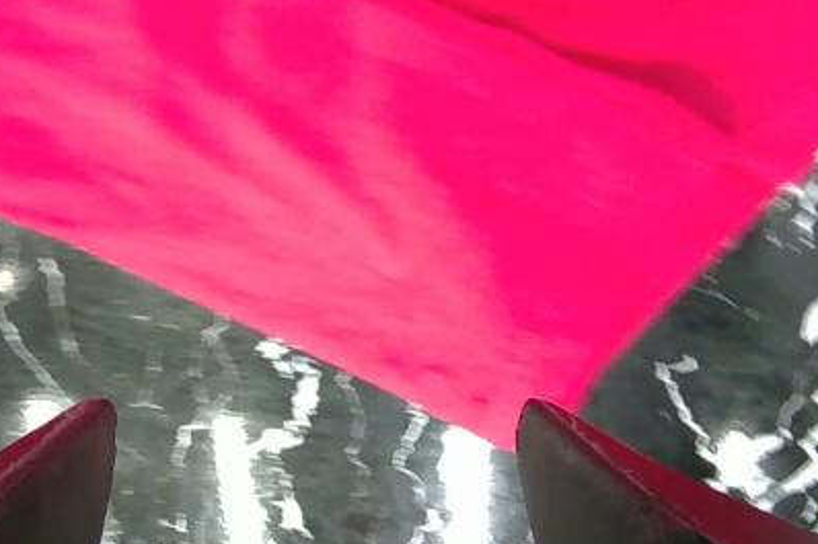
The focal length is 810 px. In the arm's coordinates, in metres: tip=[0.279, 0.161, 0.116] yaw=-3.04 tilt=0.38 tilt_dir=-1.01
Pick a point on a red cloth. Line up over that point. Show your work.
Red cloth: pixel (422, 91)
Going straight down, the gripper lands at: (380, 199)
Offset right in the image ≈ 0.011 m
Offset up in the image ≈ 0.033 m
Image right, in the arm's axes = (cos(yaw), sin(yaw)) = (cos(-3.04), sin(-3.04)) = (-0.995, -0.101)
Image up, in the arm's axes = (-sin(yaw), cos(yaw)) = (0.101, -0.995)
Move = offset right × image right + offset up × image up = 0.011 × (-0.995, -0.101) + 0.033 × (0.101, -0.995) = (-0.008, -0.034) m
New position = tip + move = (0.279, 0.161) + (-0.008, -0.034) = (0.271, 0.127) m
Length of the move = √((-0.008)² + (-0.034)²) = 0.035 m
Lined up already (within 0.02 m)? 0.035 ≥ 0.02, so no
